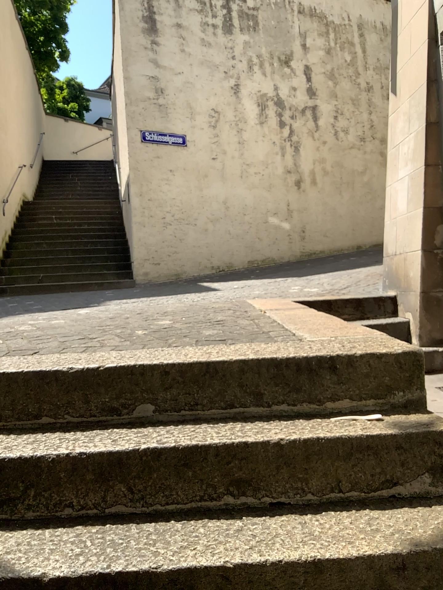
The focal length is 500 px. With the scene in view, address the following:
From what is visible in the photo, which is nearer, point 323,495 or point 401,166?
point 323,495

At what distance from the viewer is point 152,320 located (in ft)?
8.55

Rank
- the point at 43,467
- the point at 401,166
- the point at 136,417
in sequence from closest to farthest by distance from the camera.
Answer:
the point at 43,467, the point at 136,417, the point at 401,166

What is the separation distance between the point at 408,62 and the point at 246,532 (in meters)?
3.54

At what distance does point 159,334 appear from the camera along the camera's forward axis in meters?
2.21

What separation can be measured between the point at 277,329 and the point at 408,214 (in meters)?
2.12

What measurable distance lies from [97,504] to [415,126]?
337 centimetres

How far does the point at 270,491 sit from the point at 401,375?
1.92 ft

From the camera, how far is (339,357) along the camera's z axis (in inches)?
63.8

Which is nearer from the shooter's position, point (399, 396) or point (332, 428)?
point (332, 428)

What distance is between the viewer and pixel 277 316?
247 centimetres

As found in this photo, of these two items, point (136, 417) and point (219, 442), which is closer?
point (219, 442)

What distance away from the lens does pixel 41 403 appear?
63.6 inches

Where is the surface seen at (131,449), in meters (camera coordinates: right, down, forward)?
(-0.25, 0.43, 1.37)

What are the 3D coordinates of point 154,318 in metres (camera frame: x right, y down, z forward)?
(-0.37, 0.13, 2.67)

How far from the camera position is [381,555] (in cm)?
112

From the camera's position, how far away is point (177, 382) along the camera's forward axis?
5.29 ft

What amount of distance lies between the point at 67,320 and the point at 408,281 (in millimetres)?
2467

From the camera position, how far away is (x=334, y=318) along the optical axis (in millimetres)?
2270

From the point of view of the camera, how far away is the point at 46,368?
5.29 ft

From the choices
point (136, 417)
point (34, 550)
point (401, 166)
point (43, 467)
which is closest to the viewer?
point (34, 550)

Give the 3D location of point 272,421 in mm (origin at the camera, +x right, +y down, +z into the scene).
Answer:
(154, 397, 1532)

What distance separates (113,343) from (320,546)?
1.17m
